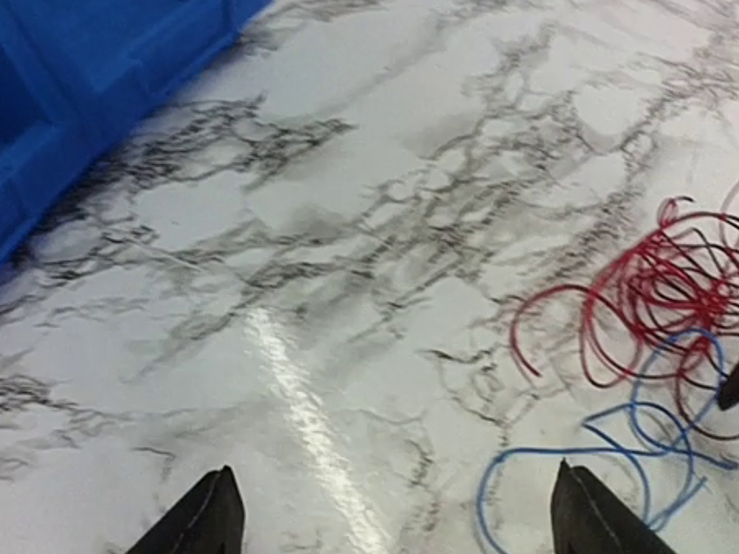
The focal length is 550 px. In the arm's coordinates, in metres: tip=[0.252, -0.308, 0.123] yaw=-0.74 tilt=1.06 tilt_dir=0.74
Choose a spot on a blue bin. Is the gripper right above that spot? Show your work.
Blue bin: at (0, 36)
Where the gripper would land: (352, 530)
Gap right in the picture ≈ -0.159 m
Gap up in the picture ≈ 0.152 m
Picture right, in the arm's axes = (cos(yaw), sin(yaw)) = (cos(-0.74), sin(-0.74)) = (0.738, -0.674)
Picture up, in the arm's axes = (-sin(yaw), cos(yaw)) = (0.674, 0.738)
Move = gap right × picture right + gap up × picture up = -0.159 × (0.738, -0.674) + 0.152 × (0.674, 0.738) = (-0.015, 0.219) m
Target = tip + move = (0.252, -0.308) + (-0.015, 0.219) = (0.237, -0.089) m
Length of the move = √((-0.015)² + 0.219²) = 0.220 m
Lined up (within 0.02 m)? 0.220 ≥ 0.02, so no
